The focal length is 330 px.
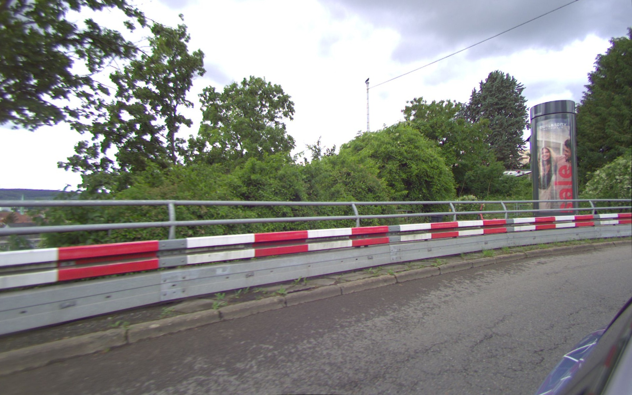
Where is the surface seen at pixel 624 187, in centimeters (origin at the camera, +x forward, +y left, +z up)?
(1793, -1715, 35)

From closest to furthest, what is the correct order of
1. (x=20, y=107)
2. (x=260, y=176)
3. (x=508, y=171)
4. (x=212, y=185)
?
(x=20, y=107) → (x=212, y=185) → (x=260, y=176) → (x=508, y=171)

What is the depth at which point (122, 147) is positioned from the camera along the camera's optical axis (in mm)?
13476

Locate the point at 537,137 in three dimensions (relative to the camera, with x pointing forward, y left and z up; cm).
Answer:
(1289, -888, 214)

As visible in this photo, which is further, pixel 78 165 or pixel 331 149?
pixel 331 149

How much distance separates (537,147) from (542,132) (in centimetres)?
60

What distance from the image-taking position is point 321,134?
55.6 feet

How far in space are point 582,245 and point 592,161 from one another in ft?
60.9

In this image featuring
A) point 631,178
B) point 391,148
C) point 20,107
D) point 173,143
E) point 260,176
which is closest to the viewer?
point 20,107

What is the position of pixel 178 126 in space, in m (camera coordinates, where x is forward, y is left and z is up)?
(14.82, 6.06, 2.95)

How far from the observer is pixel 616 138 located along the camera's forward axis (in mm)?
21645

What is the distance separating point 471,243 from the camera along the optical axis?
24.4 ft

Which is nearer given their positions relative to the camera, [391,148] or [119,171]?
[119,171]

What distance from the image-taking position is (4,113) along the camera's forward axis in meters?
6.54

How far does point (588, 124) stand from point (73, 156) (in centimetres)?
3017

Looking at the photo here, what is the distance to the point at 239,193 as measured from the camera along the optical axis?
329 inches

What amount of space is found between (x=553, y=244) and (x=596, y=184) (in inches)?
615

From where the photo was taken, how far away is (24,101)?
237 inches

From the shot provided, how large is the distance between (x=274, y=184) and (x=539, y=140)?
1083 centimetres

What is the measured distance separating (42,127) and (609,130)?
30.8 m

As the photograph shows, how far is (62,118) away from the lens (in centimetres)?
610

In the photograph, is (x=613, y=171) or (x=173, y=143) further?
(x=613, y=171)

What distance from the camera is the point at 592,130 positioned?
22823 millimetres
